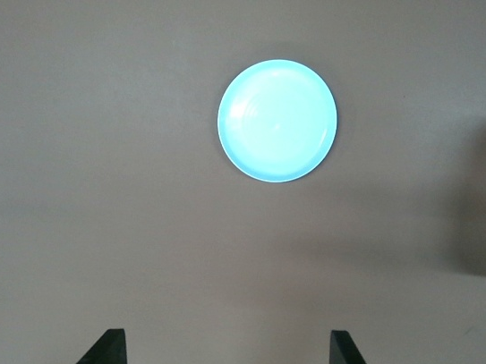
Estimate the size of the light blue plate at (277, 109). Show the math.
Physical size ≈ 18.6 cm
Edges: (277, 60), (277, 182)
Apparent size = 182 - 60 = 122 px
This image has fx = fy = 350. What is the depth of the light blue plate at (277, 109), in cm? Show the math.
Depth = focal length × physical size / apparent size = 350 × 18.6 / 122 = 53.4 cm
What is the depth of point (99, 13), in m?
0.542
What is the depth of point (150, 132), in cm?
57.7
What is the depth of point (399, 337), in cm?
62.3
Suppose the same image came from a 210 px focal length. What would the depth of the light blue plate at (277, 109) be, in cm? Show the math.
Depth = focal length × physical size / apparent size = 210 × 18.6 / 122 = 32.0 cm
